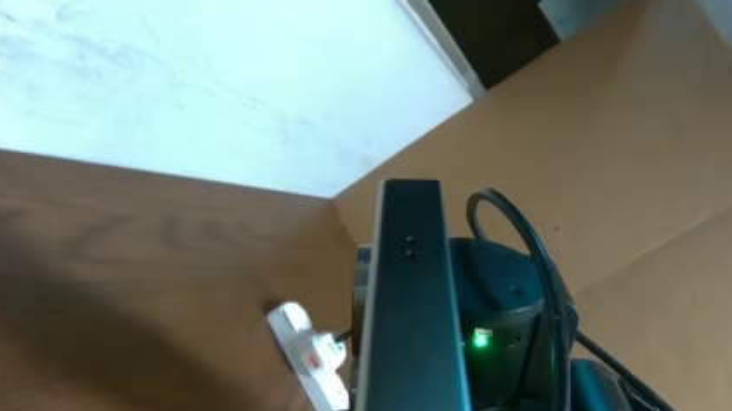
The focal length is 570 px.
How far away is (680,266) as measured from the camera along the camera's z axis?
3.045ft

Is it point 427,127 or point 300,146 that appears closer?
point 300,146

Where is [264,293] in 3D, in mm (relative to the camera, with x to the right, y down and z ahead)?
(-136, 121, 775)

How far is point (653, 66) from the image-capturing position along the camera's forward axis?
0.954 metres

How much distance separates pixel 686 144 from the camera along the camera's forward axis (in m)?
0.931

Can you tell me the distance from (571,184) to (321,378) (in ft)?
1.905

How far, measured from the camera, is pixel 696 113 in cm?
92.5

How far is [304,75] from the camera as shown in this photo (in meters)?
0.674

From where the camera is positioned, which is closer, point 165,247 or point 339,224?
point 165,247

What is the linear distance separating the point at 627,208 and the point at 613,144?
0.384 ft

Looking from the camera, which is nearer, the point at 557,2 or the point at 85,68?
the point at 85,68

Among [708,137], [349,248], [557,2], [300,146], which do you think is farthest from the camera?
[349,248]

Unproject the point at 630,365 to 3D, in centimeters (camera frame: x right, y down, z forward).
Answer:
(47.3, 28.5, 95.4)

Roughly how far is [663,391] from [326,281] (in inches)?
24.48

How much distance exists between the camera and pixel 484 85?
1055 mm

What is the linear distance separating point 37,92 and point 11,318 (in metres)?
0.186

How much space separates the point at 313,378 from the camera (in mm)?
713

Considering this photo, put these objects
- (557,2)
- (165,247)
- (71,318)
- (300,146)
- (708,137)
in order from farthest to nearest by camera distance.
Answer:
(557,2), (708,137), (300,146), (165,247), (71,318)

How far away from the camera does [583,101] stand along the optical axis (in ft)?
3.284

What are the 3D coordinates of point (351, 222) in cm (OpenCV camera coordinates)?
(-2.8, 3.7, 118.2)

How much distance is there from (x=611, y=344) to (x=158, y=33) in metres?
0.868

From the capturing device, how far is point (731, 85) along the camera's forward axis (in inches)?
35.62

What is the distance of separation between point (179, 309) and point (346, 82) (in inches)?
13.50
